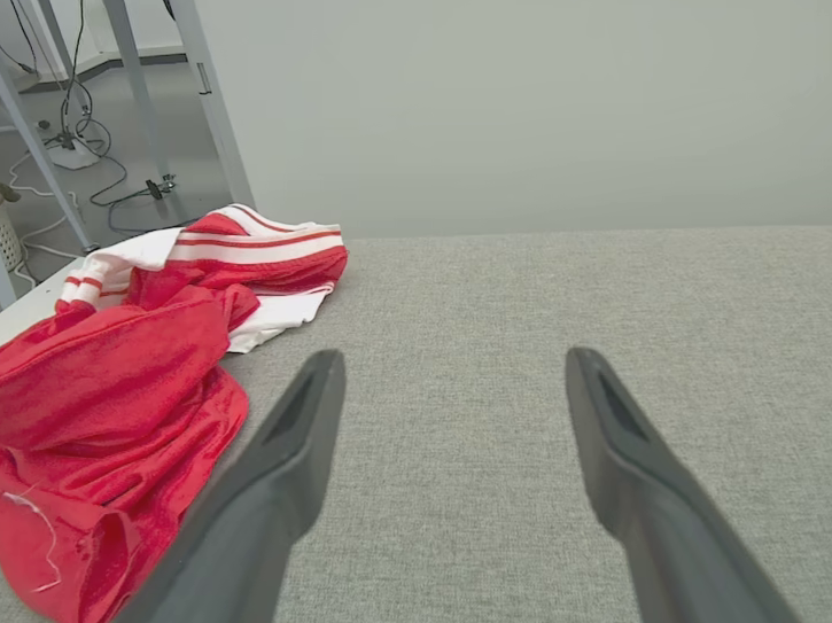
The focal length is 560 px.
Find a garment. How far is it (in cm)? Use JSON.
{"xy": [99, 417], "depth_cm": 26.0}
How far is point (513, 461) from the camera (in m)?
0.264
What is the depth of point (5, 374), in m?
0.227
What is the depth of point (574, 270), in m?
0.394
